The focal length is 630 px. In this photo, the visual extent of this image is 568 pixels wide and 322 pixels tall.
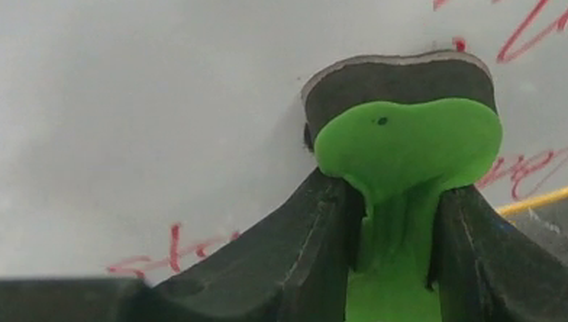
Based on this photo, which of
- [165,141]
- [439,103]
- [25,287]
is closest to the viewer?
[25,287]

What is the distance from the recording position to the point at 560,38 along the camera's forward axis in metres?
0.13

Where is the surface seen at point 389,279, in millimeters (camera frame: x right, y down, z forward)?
(22, 25, 132)

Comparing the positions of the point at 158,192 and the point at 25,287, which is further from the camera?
the point at 158,192

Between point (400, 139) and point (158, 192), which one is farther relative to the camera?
point (158, 192)

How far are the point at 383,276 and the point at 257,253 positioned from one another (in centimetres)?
4.8

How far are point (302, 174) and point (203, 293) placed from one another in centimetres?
7.7

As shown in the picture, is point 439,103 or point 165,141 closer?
point 439,103

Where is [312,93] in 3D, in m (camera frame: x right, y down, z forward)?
(0.006, -0.013, 0.122)

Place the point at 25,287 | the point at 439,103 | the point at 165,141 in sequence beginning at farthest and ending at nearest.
1. the point at 165,141
2. the point at 439,103
3. the point at 25,287

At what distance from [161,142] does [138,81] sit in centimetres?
2.0

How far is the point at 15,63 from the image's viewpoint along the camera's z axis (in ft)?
0.36

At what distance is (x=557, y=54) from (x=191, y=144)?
83 mm

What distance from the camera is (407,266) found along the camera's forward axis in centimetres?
13.0

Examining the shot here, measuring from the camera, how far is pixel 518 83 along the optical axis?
13.9 centimetres

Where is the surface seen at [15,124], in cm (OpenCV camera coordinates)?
(-4.7, -0.7, 12.2)

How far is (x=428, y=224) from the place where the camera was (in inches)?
4.92

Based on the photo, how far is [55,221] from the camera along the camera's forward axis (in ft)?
0.50

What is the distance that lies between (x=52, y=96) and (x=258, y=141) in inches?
1.60

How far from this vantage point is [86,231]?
159mm

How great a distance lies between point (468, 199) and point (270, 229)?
3.7 centimetres

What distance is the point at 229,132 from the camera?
13.3cm

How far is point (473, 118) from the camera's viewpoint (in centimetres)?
11.3
